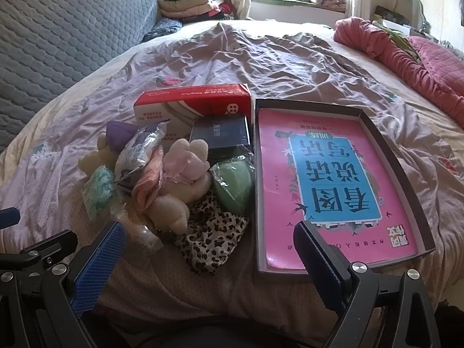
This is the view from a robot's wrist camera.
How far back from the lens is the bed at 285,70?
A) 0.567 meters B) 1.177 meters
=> A) 0.567 meters
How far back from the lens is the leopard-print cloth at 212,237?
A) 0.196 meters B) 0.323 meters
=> A) 0.196 meters
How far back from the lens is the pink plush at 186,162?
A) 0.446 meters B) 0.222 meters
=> B) 0.222 meters
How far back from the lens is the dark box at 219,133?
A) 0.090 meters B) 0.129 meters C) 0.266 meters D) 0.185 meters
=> C) 0.266 meters
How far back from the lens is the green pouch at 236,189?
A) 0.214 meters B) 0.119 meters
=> A) 0.214 meters
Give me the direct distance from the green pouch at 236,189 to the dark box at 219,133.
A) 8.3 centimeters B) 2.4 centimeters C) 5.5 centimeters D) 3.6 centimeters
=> A) 8.3 centimeters
